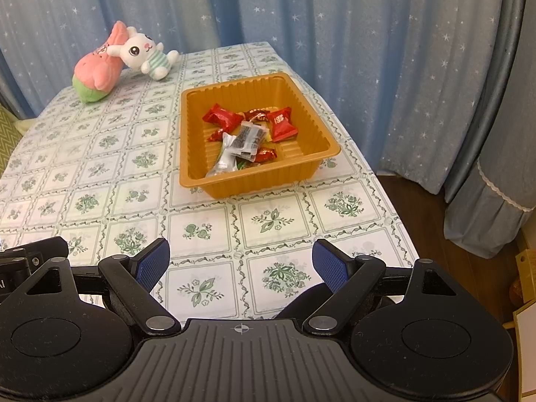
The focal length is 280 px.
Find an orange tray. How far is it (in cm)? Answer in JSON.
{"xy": [246, 96], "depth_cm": 54.2}
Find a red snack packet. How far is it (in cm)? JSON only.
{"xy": [282, 129], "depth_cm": 46.9}
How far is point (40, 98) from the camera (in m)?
1.20
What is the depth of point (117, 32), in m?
0.66
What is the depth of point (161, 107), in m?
0.62
